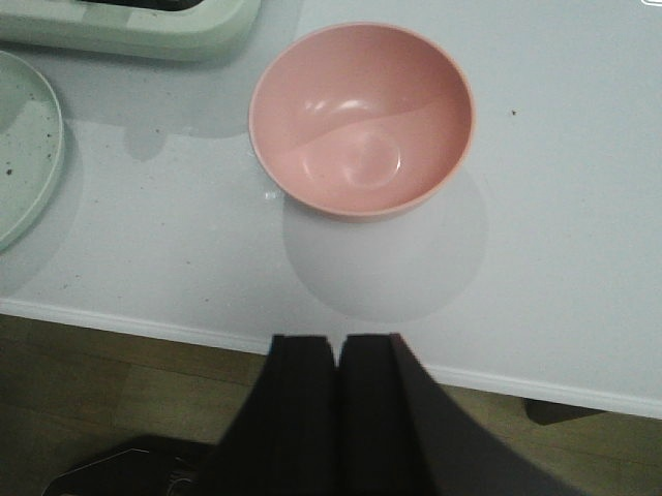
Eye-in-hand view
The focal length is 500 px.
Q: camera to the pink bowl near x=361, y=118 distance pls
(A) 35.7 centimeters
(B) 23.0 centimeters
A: A
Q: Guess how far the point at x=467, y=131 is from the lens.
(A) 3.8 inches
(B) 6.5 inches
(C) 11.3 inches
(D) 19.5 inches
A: C
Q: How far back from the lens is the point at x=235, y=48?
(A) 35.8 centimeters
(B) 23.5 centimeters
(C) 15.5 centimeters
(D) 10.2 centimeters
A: A
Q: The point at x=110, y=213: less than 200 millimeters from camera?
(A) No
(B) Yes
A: A
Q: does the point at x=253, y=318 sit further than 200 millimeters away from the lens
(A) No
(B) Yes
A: B
